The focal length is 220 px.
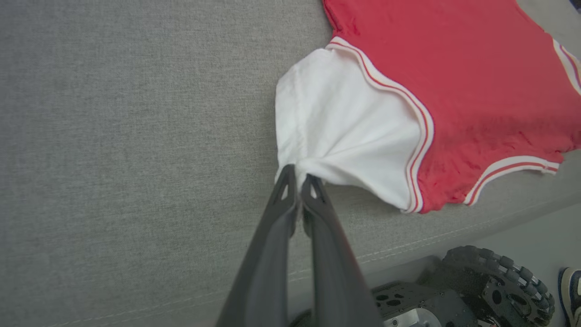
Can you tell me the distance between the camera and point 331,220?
7.3 centimetres

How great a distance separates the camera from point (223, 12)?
175 millimetres

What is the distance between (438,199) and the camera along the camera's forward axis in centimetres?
18.5

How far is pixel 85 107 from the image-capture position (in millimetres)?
137

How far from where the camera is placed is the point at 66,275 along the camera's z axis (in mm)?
124

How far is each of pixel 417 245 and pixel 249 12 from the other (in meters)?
0.240

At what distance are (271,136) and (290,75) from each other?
0.147ft

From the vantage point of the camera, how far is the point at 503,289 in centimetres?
36.7

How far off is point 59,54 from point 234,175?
0.465 ft

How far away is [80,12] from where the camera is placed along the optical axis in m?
0.150

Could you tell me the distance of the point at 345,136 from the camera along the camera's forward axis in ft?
0.433

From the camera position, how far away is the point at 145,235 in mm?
136

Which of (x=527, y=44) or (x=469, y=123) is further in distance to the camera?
(x=527, y=44)

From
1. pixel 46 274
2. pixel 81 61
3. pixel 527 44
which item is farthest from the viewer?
pixel 527 44

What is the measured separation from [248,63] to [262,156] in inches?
2.86

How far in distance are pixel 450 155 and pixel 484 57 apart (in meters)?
0.144

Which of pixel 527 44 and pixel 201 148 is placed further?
pixel 527 44

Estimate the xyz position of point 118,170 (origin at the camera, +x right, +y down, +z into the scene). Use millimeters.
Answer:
(-108, 9, 136)

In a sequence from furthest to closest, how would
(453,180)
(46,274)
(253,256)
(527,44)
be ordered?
(527,44)
(453,180)
(46,274)
(253,256)

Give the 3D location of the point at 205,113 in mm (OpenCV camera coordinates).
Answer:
(-59, -30, 155)

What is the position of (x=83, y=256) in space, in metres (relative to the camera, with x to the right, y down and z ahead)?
(-0.124, 0.060, 0.127)

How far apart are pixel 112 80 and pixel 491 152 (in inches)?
13.09

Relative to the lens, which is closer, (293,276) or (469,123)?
(293,276)
